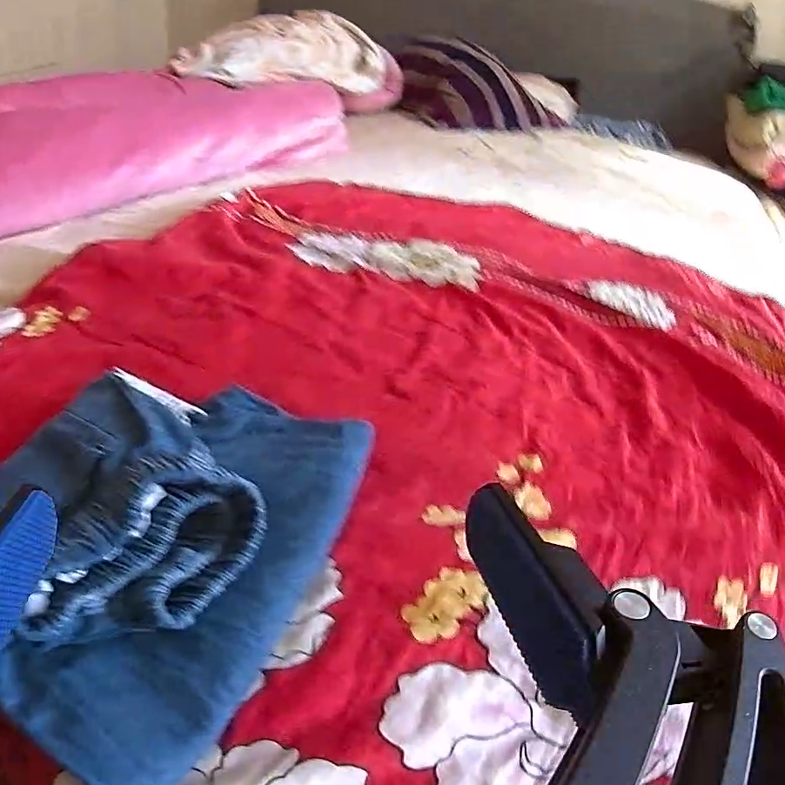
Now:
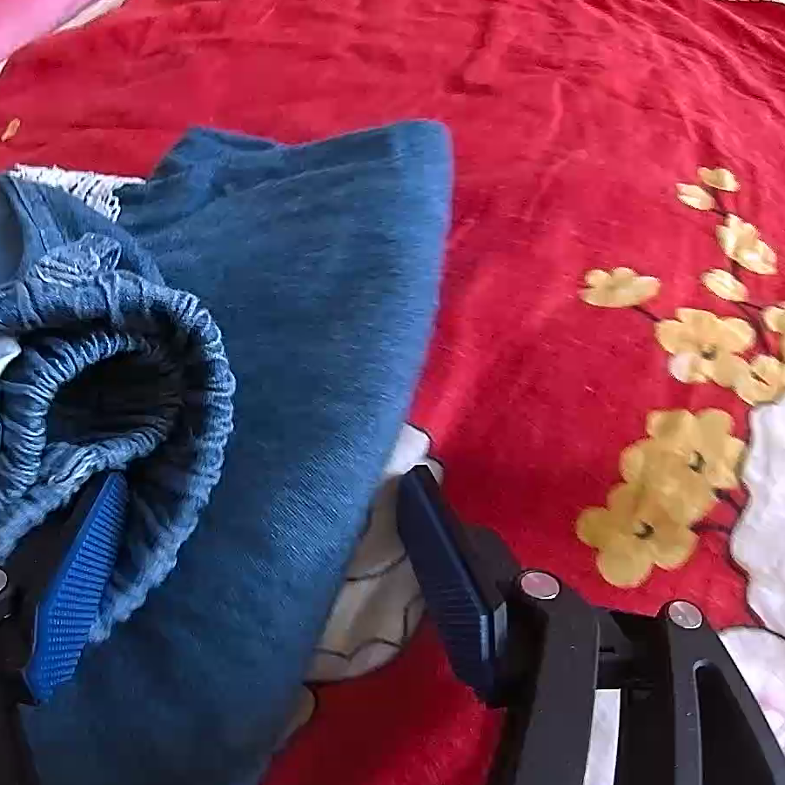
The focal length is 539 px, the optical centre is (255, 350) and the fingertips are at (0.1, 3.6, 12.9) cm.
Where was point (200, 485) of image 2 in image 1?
[231, 572]
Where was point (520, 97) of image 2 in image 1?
[423, 403]
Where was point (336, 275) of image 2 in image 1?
[303, 487]
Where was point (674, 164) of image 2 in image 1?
[503, 452]
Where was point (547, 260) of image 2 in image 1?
[408, 497]
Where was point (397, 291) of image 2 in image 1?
[330, 500]
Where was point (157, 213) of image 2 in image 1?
[210, 434]
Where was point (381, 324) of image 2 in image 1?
[320, 512]
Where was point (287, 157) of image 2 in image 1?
[288, 424]
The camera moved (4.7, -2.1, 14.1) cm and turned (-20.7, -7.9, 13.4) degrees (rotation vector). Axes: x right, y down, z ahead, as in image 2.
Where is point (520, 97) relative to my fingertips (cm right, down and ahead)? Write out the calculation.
Match in image 1: (423, 403)
Lens distortion: too large to triangulate
Depth ≈ 17.2 cm
Right of the camera ≈ 10.2 cm
Down from the camera ≈ -9.7 cm
Offset = (right, down, depth) - fingertips = (10.2, -9.7, 17.2) - (0.1, 3.6, 12.9) = (10.1, -13.3, 4.3) cm
Between the fingers? no
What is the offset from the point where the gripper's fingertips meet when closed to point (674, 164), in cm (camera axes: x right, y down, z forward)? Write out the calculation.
Match in image 1: (503, 452)
Lens distortion: too large to triangulate
Depth ≈ 13.4 cm
Right of the camera ≈ 14.3 cm
Down from the camera ≈ -6.3 cm
Offset = (right, down, depth) - fingertips = (14.3, -6.3, 13.4) - (0.1, 3.6, 12.9) = (14.2, -9.9, 0.5) cm
Between the fingers? no
